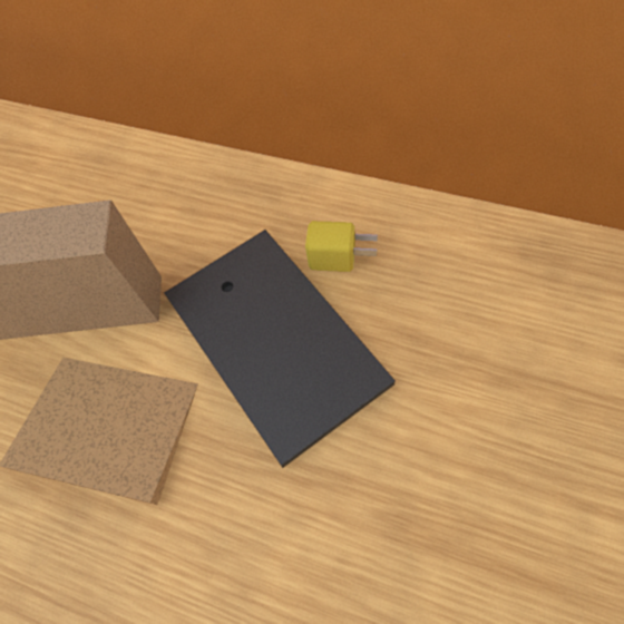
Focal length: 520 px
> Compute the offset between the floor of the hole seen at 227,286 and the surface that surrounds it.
0.7 cm
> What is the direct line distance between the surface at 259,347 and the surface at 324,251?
8.3 cm
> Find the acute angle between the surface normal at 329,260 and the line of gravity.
90°
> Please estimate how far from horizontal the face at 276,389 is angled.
0°
